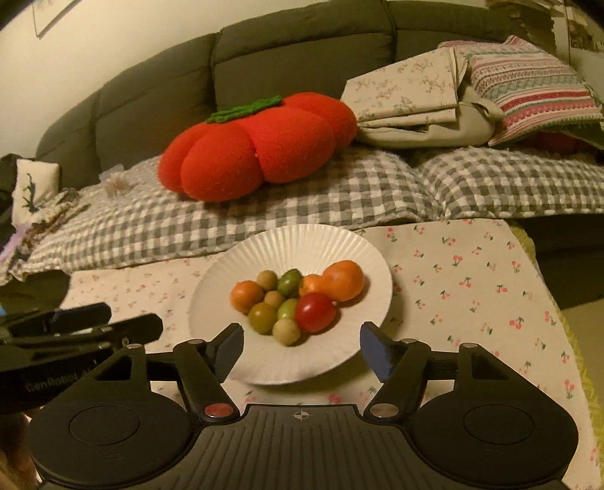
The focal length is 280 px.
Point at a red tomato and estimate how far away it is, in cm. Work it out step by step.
Location: (315, 312)
Edge pixels: (295, 321), (333, 303)
Size in pixels = sqrt((333 - 295)**2 + (321 - 303)**2) = 42 px
Real size ~ 3.9 cm
Distance = focal length * real size / size in pixels = 280 * 3.9 / 42 = 26.0 cm
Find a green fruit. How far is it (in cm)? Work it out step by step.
Location: (262, 317)
Edge pixels: (254, 331), (269, 304)
Size in pixels = sqrt((269 - 254)**2 + (331 - 304)**2) = 31 px
Real size ~ 3.1 cm
Distance = focal length * real size / size in pixels = 280 * 3.1 / 31 = 28.0 cm
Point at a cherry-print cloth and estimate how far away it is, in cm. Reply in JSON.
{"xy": [472, 283], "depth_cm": 26.7}
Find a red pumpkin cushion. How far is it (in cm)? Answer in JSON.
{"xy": [257, 147], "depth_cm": 35.8}
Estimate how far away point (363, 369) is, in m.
0.232
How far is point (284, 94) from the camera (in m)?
0.715
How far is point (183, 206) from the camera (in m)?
0.434
